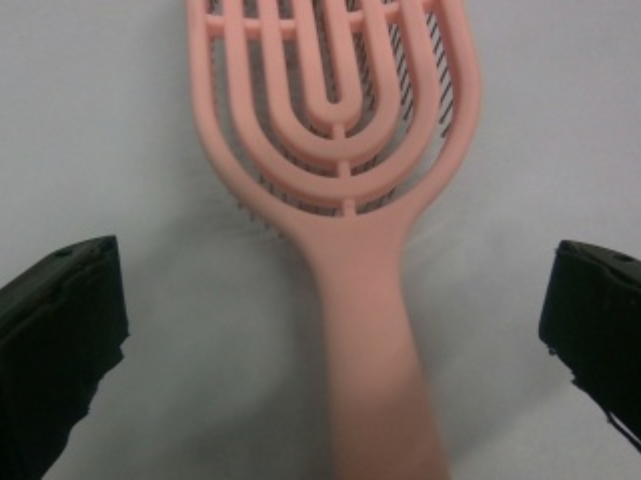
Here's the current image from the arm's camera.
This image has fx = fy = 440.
more distant of the spot at (471, 249) / the spot at (27, 391) ... the spot at (471, 249)
line length the spot at (353, 257) to the spot at (267, 413) ... 51 mm
distance from camera to the spot at (193, 359) ... 123 mm
foreground pick, the spot at (353, 257) vs the spot at (591, 295) ... the spot at (591, 295)
Distance (the spot at (193, 359), the spot at (471, 249)) ... 89 mm
